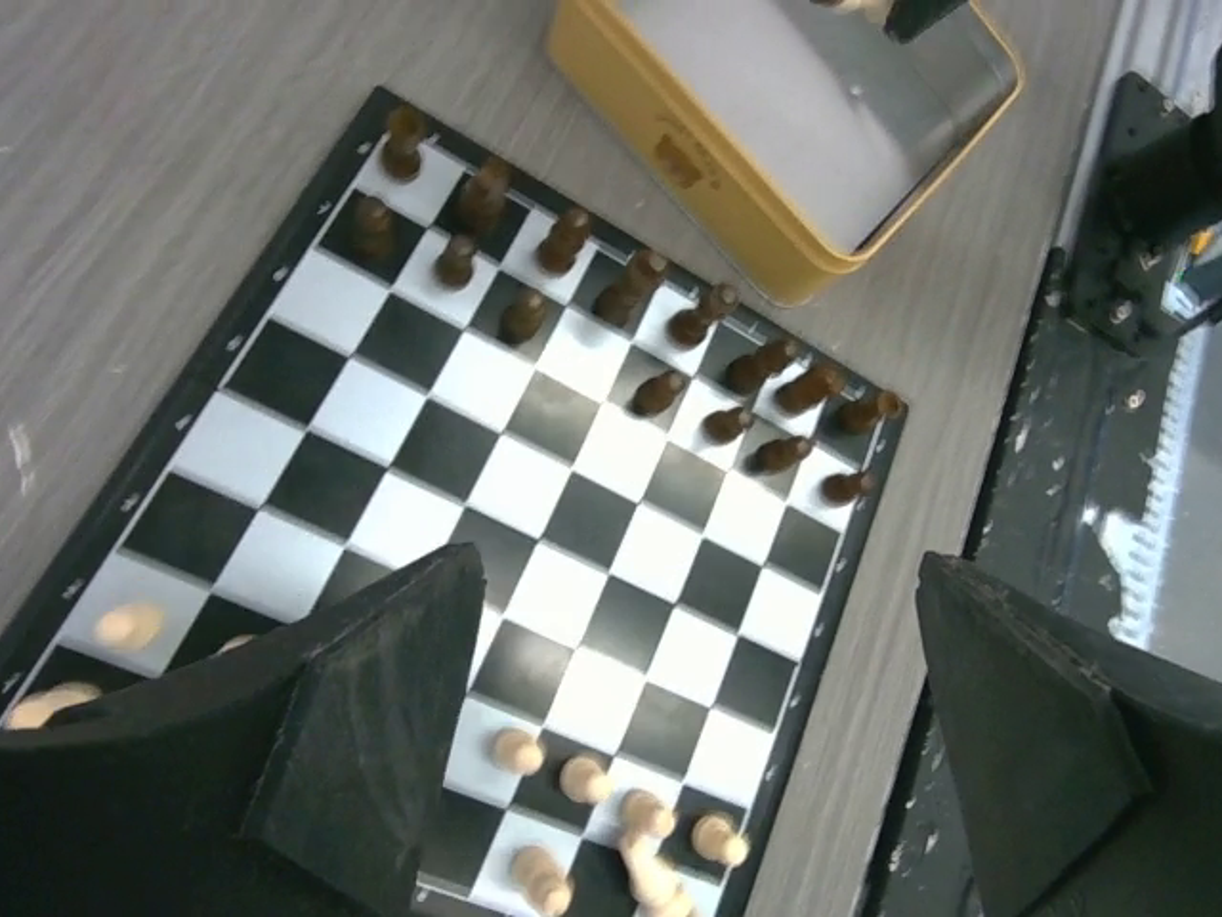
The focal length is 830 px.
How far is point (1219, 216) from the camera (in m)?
0.47
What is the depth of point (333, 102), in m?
0.34
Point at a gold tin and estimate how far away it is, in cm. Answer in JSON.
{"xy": [802, 125], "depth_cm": 43.8}
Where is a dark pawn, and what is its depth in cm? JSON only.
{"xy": [455, 266], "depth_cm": 31.9}
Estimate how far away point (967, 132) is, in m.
0.45
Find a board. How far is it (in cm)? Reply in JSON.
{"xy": [363, 438], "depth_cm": 31.0}
